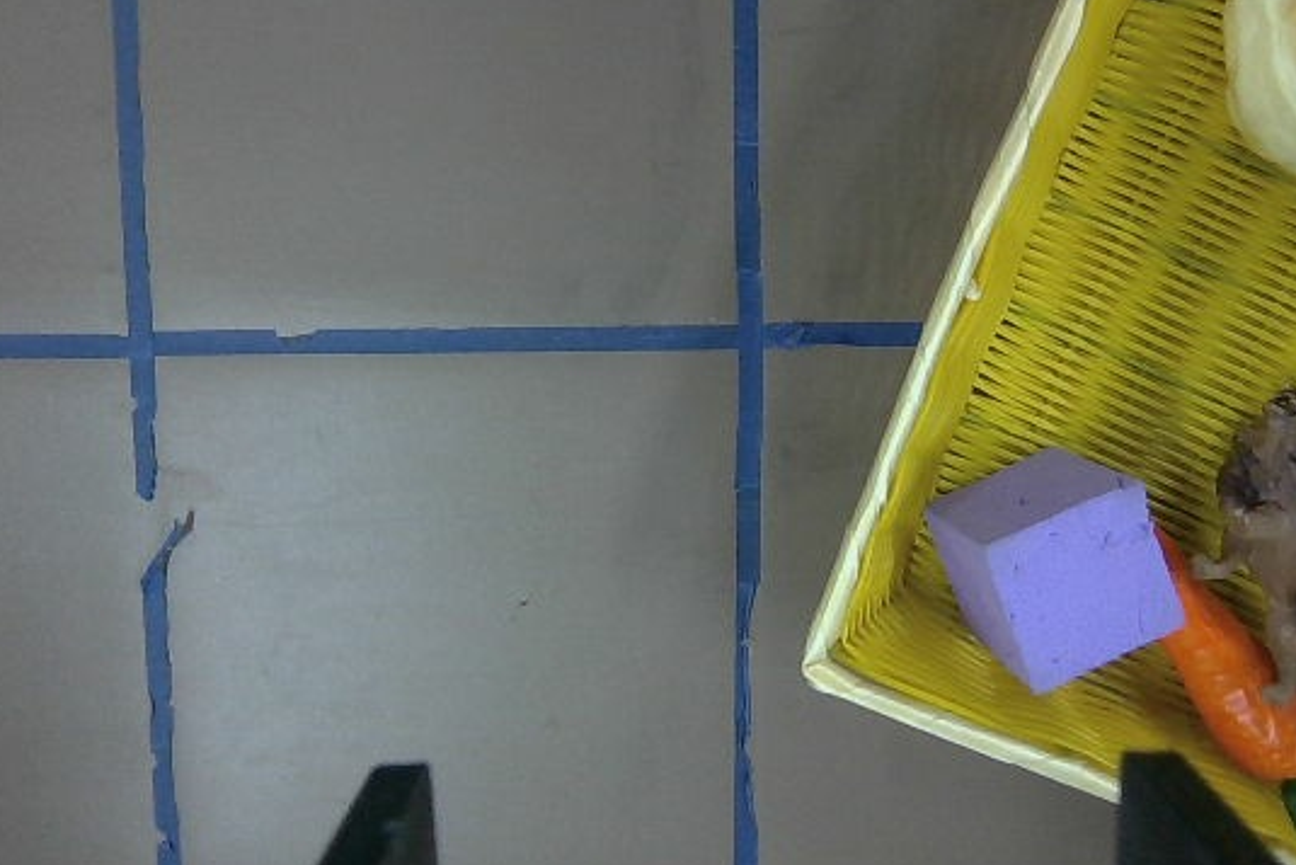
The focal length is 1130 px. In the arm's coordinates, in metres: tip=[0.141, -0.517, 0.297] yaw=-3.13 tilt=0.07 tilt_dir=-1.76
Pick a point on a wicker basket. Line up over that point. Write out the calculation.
Wicker basket: pixel (1147, 279)
Going straight down, the gripper lands at: (712, 492)
Error right in the picture: about 0.173 m
Error up in the picture: about 0.082 m
Picture right, in the arm's axes = (cos(yaw), sin(yaw)) = (cos(-3.13), sin(-3.13)) = (-1.000, -0.012)
Picture up, in the arm's axes = (-sin(yaw), cos(yaw)) = (0.012, -1.000)
Move = error right * picture right + error up * picture up = 0.173 * (-1.000, -0.012) + 0.082 * (0.012, -1.000) = (-0.172, -0.084) m
New position = tip + move = (0.141, -0.517) + (-0.172, -0.084) = (-0.031, -0.601) m
Length of the move = sqrt((-0.172)^2 + (-0.084)^2) = 0.191 m
Lined up before moving (within 0.02 m)? 0.191 >= 0.02, so no
